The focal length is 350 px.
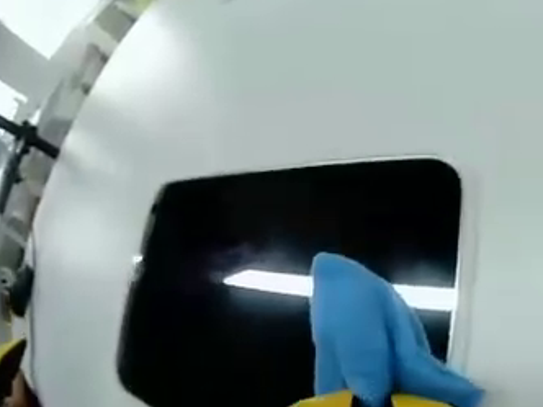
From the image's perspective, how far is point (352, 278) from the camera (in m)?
0.121

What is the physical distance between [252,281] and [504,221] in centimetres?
12.7

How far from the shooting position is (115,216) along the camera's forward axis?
328 millimetres

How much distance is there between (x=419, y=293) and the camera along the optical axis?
0.407 ft

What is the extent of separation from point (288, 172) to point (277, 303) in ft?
0.239

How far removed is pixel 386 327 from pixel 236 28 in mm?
348

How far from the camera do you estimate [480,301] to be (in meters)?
0.114

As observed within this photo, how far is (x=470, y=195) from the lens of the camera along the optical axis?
13.3 centimetres

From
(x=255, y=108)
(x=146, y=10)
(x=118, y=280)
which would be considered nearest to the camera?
(x=255, y=108)

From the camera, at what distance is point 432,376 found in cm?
9.5

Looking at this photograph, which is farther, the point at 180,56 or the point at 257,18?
the point at 180,56

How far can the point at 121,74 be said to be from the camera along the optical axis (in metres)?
0.573

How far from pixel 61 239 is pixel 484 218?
50.1cm

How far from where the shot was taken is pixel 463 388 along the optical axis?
92mm

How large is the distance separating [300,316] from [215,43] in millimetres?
324

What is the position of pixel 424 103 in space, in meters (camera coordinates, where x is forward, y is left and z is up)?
(0.168, -0.079, 0.056)

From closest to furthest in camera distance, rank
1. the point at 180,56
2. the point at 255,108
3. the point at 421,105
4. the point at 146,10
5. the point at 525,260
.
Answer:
the point at 525,260
the point at 421,105
the point at 255,108
the point at 180,56
the point at 146,10

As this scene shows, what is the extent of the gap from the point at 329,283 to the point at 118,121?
1.404 ft

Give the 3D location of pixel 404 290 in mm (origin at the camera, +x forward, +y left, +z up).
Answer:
(128, -53, -35)

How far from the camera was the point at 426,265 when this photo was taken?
12.7 centimetres

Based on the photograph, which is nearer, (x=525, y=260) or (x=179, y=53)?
(x=525, y=260)

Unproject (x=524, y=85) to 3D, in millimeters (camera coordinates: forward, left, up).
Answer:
(136, -125, 67)

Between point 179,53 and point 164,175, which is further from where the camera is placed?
point 179,53
